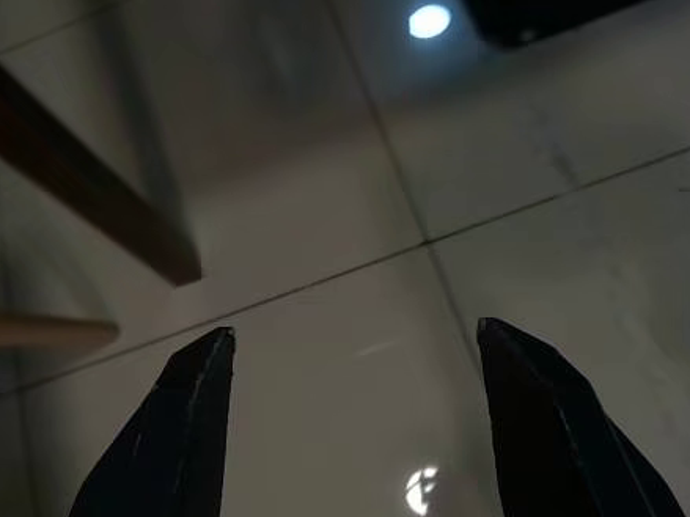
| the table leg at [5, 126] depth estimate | 0.47 meters. |
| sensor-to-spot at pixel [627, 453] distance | 0.08 meters. |
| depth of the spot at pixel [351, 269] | 0.81 meters. |
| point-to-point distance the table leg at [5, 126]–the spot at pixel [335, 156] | 0.47 meters. |
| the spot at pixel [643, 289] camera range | 0.75 meters. |
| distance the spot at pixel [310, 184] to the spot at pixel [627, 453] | 0.80 meters. |
